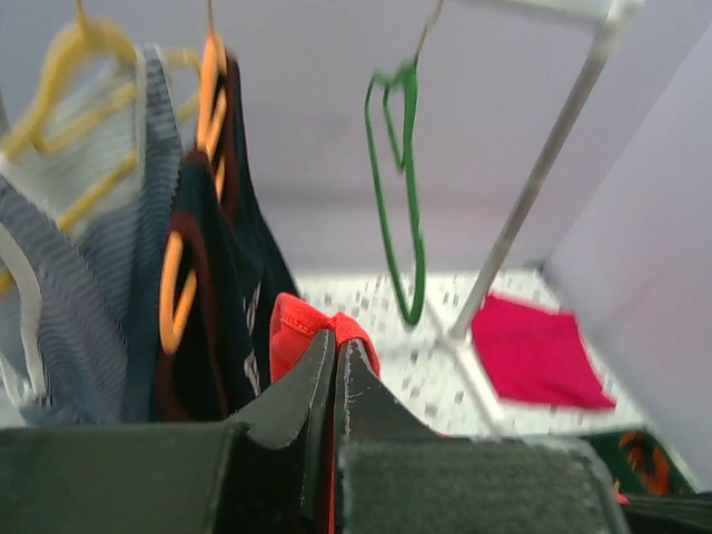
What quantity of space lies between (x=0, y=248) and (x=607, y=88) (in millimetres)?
883

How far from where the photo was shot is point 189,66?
0.49 m

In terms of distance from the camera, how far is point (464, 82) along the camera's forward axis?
0.69 meters

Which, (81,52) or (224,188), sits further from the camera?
(224,188)

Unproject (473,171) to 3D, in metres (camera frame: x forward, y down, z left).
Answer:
(0.818, -0.186, -0.208)

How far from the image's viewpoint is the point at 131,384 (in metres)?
0.46

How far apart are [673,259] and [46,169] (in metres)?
0.93

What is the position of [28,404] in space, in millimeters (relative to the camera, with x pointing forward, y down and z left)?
(335, 105, 262)

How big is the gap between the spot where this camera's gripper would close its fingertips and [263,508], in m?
0.10

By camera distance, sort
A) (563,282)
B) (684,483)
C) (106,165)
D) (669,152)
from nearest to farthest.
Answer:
(106,165)
(684,483)
(669,152)
(563,282)

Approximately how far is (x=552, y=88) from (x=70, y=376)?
0.79 m

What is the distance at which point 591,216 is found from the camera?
0.96m

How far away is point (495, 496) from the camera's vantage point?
3.0cm

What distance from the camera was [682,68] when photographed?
0.77m

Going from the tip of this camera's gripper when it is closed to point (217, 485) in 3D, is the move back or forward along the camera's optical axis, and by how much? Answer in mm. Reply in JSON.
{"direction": "back", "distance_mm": 115}

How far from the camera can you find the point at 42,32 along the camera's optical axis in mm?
474

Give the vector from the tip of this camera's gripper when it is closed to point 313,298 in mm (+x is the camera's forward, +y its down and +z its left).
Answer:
(664, 28, 85)

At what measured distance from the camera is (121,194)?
42.3 centimetres

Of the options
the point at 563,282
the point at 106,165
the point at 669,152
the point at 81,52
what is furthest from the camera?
the point at 563,282

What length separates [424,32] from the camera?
0.60m

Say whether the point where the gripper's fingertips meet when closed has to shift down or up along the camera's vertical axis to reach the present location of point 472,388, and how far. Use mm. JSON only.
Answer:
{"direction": "down", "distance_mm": 177}

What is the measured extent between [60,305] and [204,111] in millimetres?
189

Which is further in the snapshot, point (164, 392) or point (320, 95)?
point (320, 95)

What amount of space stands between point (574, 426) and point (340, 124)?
63.9 cm

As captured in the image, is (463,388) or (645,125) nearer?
(463,388)

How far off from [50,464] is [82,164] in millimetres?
394

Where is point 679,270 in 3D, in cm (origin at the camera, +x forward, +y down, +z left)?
(78.0, 0.1, -57.5)
